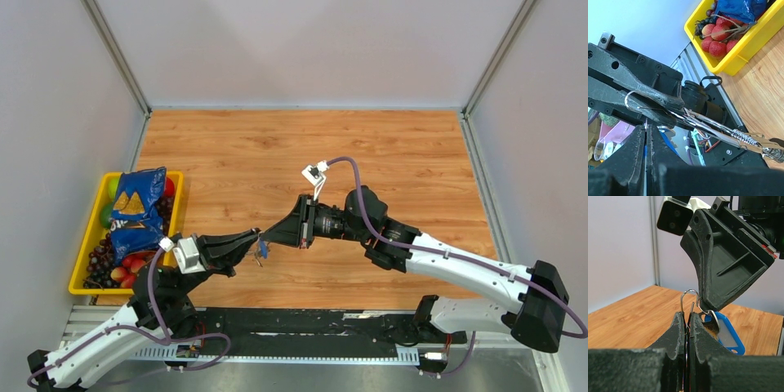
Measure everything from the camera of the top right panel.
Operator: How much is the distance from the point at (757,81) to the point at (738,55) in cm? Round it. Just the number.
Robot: 7
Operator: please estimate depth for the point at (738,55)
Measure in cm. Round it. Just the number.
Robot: 49
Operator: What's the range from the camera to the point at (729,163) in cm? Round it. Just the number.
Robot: 46
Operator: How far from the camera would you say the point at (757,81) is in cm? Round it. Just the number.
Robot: 48
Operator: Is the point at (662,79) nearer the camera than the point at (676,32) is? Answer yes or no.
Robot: Yes
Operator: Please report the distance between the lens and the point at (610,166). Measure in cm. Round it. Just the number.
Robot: 8
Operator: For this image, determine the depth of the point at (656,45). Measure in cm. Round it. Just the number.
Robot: 71
